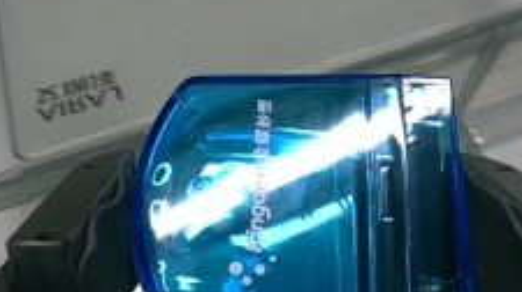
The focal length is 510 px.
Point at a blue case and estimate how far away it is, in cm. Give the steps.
Pixel: (300, 244)
Endpoints: (133, 212), (465, 212)
Apparent size = 465 - 133 = 332 px
True size ≈ 6.2 cm
Depth = focal length × true size / apparent size = 510 × 6.2 / 332 = 9.5 cm
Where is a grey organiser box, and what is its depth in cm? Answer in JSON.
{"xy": [89, 17], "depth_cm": 19.1}
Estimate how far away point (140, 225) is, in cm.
9.5
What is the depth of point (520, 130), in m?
0.168
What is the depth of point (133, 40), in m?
0.185
